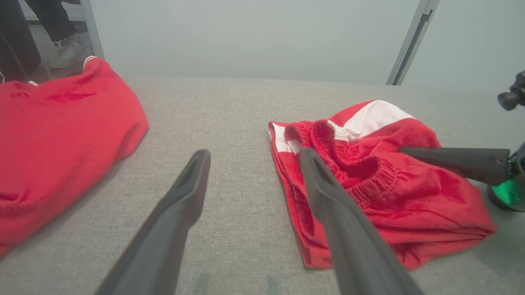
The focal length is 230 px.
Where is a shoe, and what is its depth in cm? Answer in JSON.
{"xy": [72, 53], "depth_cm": 135.4}
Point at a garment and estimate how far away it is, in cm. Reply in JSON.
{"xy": [420, 202], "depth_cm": 16.8}
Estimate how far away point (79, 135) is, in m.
0.20
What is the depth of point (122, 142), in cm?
22.4
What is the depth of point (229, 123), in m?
0.30
